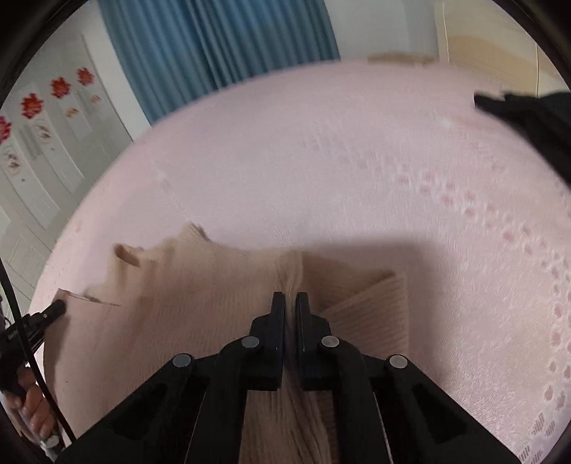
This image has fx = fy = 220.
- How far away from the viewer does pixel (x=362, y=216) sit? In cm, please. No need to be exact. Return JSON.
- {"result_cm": 18}
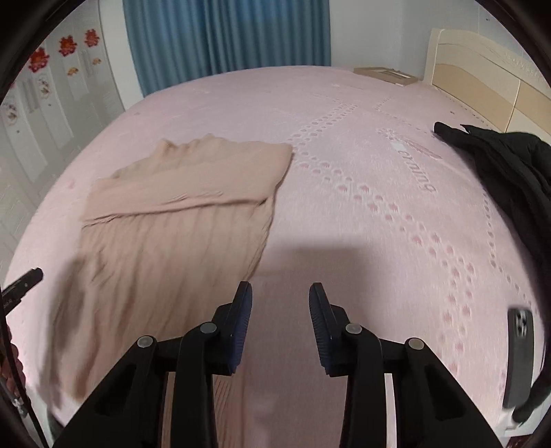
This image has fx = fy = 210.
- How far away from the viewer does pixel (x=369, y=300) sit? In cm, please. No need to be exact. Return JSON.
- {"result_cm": 19}
